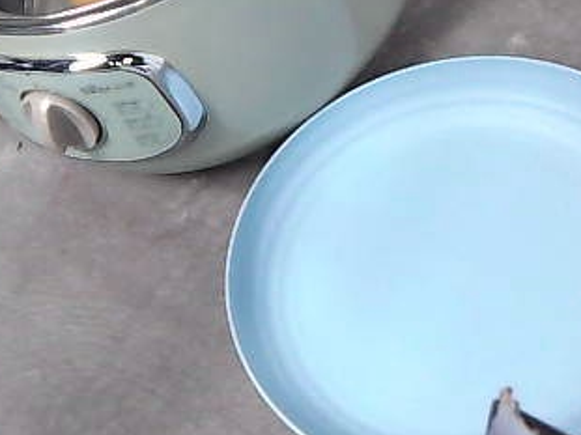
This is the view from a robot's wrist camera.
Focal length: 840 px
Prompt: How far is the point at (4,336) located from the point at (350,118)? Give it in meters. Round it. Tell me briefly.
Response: The Euclidean distance from the point at (4,336) to the point at (350,118) measures 0.22 m.

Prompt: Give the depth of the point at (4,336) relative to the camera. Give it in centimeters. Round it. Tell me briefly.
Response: The distance between the lens and the point at (4,336) is 44 cm.

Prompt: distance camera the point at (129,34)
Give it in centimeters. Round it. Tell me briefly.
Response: The distance between the lens and the point at (129,34) is 34 cm.

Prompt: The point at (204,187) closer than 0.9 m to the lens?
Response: yes

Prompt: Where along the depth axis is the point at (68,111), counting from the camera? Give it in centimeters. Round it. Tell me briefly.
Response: Looking through the camera, the point at (68,111) is about 37 cm away.

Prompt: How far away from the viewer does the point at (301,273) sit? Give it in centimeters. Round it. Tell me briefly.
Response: In camera coordinates, the point at (301,273) has a depth of 40 cm.

